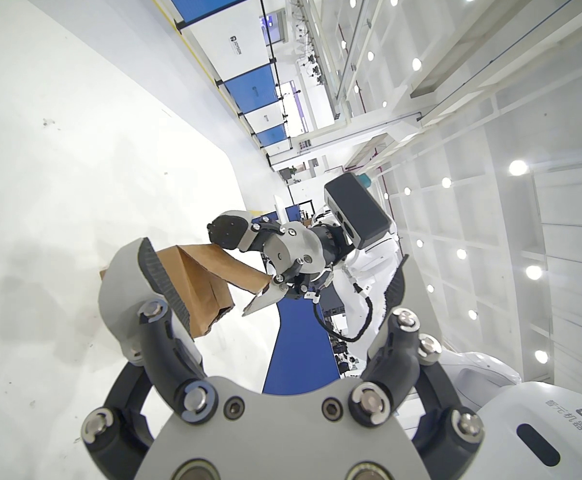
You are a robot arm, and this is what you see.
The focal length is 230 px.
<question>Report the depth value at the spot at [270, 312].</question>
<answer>around 71.7cm</answer>
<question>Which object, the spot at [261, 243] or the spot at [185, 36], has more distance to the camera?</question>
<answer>the spot at [185, 36]</answer>
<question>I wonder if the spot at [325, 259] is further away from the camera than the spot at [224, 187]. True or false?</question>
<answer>false</answer>
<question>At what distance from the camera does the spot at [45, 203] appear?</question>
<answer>around 16.3cm</answer>
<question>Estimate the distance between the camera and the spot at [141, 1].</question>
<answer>around 195.1cm</answer>
